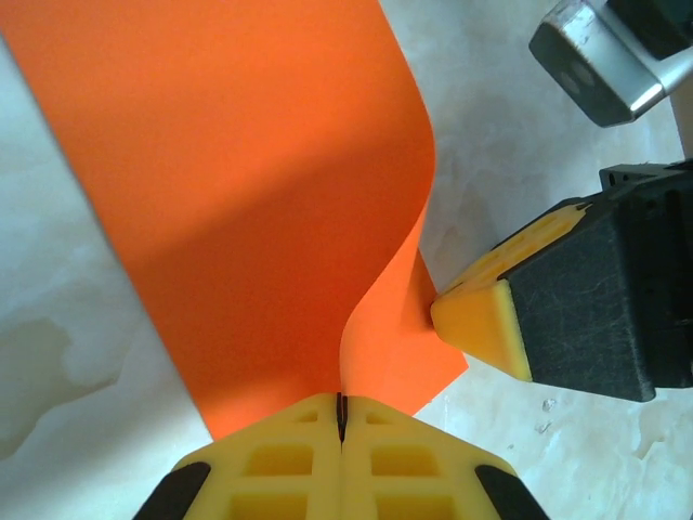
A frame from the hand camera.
I want to know how far pixel <618, 131> is from the camera. I need it in centimeters.
Answer: 25.2 cm
I want to know how far pixel <560, 198> is from the camera. I need it in centimeters.
Answer: 21.8 cm
I want to know how far pixel <35, 40> is from the camera. I need it in centimeters.
Answer: 10.9 cm
I want to know how far pixel <615, 106> is from the camera. I need it in centimeters.
Answer: 12.6 cm
I want to know how far pixel <410, 122> is from the camera. I need it in centimeters.
Answer: 17.1 cm
I want to know how far pixel <546, 297> is from the camera. I need it in centimeters.
Answer: 12.7 cm
Distance from pixel <35, 40> to pixel <198, 158> (centimeters)?
Answer: 4.9 cm
